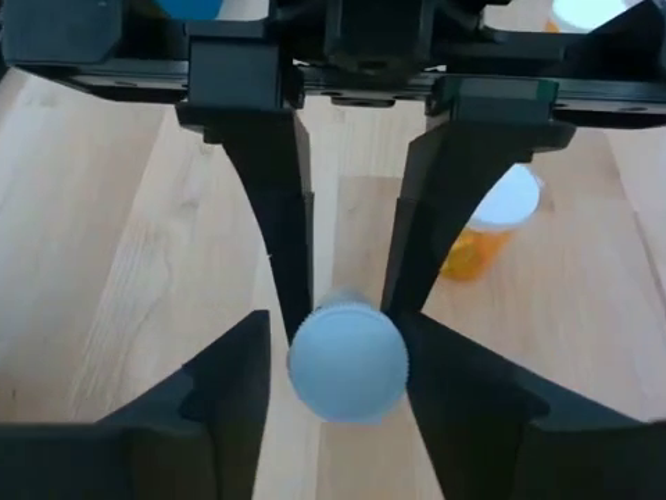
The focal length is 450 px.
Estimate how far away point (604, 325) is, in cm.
24.7
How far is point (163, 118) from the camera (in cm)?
35.1
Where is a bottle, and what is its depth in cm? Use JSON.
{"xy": [509, 203], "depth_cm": 21.3}
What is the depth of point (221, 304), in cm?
26.7
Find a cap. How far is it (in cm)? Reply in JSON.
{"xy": [346, 361], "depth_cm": 9.8}
